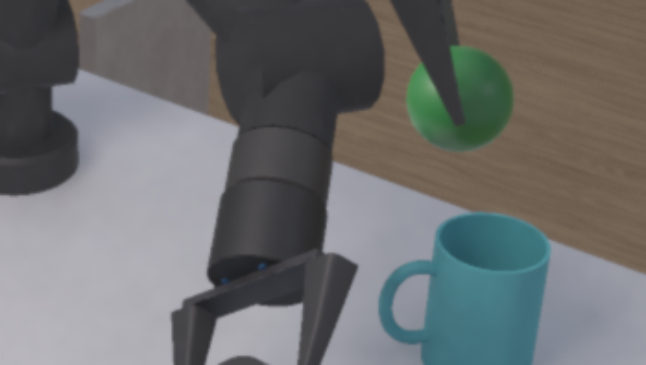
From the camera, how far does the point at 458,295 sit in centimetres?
103.8

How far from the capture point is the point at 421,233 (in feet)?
4.087

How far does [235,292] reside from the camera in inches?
36.65

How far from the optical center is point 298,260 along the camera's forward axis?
2.916ft

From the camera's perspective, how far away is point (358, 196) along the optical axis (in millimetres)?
1289

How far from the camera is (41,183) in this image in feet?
4.093

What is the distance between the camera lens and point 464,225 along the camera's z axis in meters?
1.086

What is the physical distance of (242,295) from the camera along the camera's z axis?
934 mm
